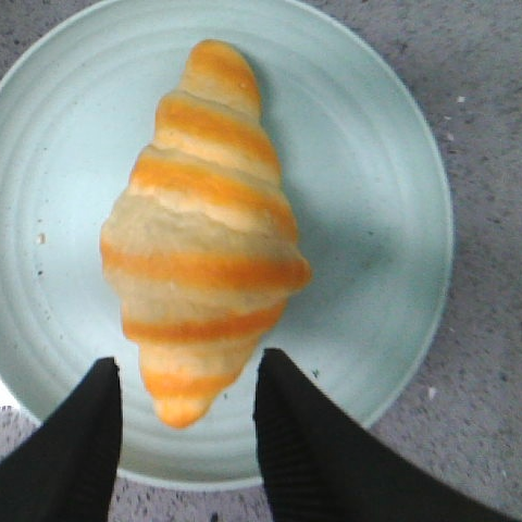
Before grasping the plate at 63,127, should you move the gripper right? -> no
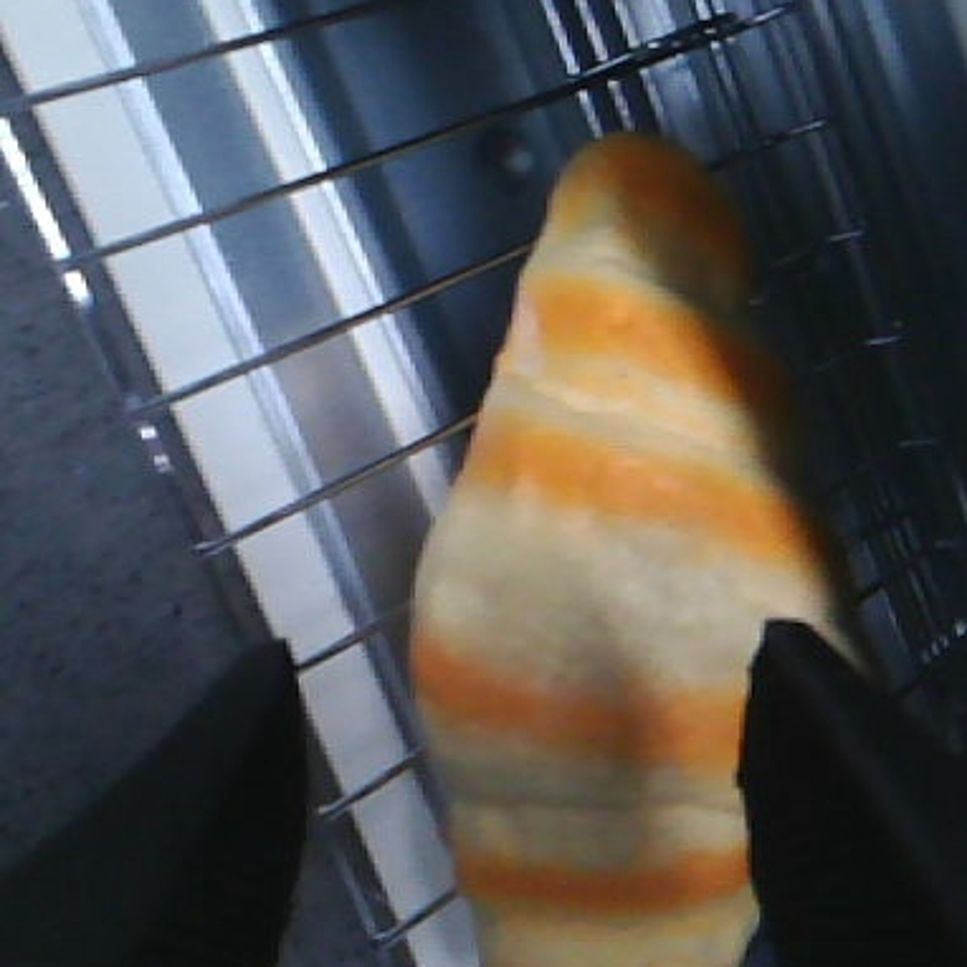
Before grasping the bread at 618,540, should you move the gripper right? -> yes
